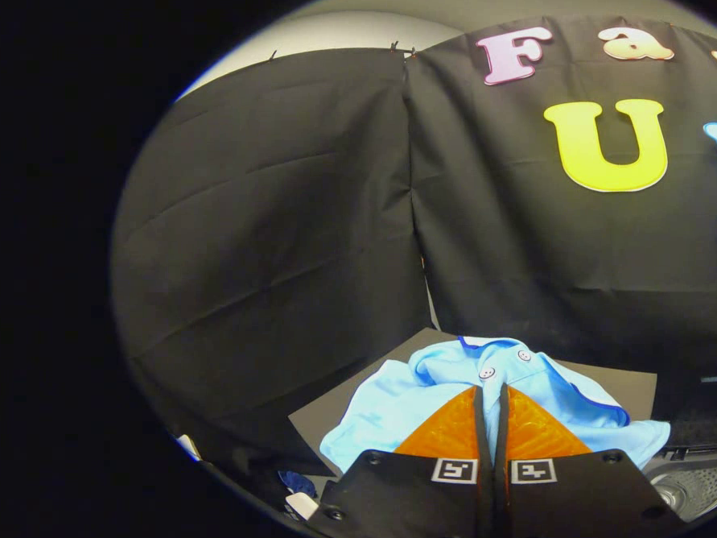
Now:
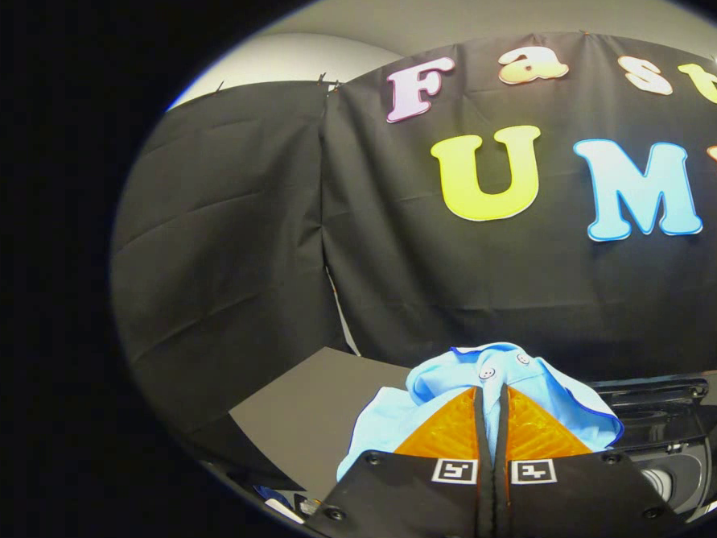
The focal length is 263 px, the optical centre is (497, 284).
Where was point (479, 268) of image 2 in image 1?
[601, 244]
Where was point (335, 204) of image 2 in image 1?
[427, 165]
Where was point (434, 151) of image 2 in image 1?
[547, 114]
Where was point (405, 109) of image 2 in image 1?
[504, 72]
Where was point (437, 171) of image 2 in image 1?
[553, 135]
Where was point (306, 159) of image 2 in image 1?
[389, 119]
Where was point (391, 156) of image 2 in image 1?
[494, 118]
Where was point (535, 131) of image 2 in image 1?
[657, 106]
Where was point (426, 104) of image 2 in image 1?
[529, 69]
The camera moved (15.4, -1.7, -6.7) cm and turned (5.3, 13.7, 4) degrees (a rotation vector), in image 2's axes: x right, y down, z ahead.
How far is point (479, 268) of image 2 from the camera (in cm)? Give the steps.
In image 1: (601, 244)
Lens distortion: too large to triangulate
Depth by eye ≈ 75.8 cm
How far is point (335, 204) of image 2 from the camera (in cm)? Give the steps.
In image 1: (427, 165)
Lens distortion: too large to triangulate
Depth by eye ≈ 76.7 cm
